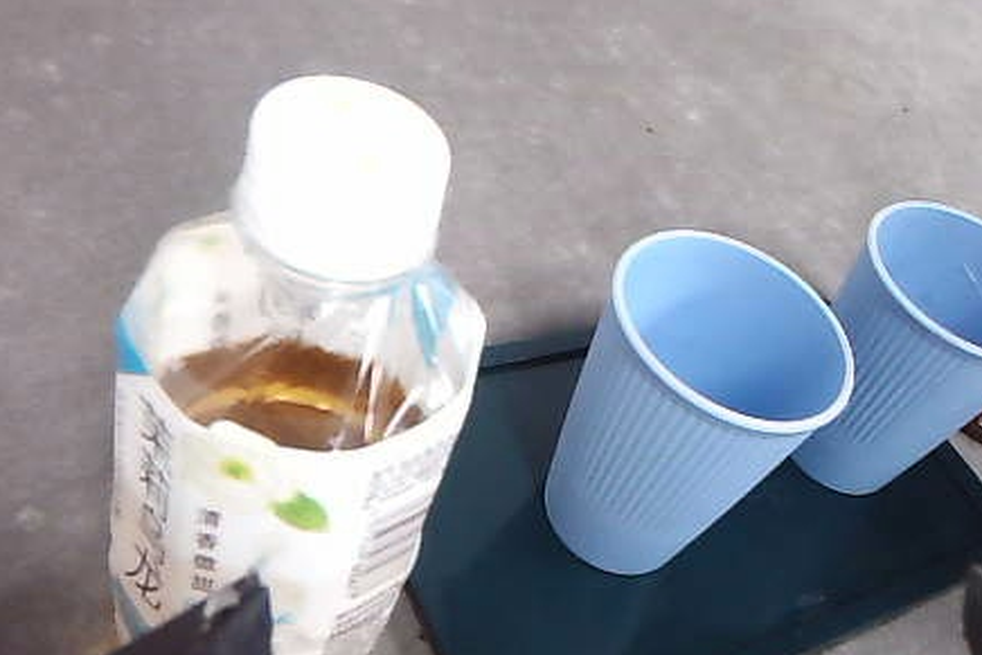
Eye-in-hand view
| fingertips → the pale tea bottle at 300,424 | 7.5 cm |
